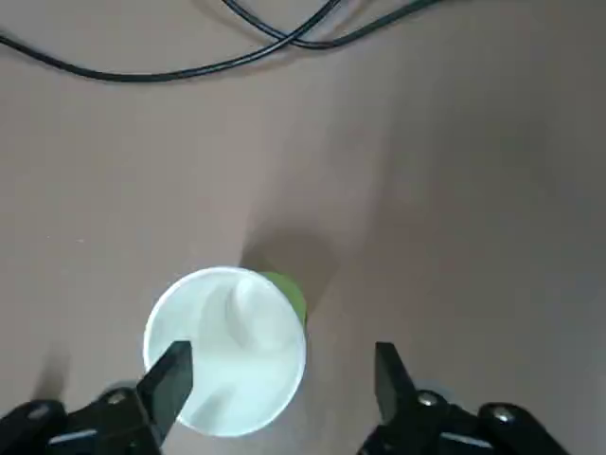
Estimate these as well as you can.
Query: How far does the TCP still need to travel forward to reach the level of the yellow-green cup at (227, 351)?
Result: 62 mm
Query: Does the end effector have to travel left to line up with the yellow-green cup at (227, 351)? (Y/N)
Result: Y
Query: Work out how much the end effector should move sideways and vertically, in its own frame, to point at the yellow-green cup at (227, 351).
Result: left by 39 mm and down by 29 mm
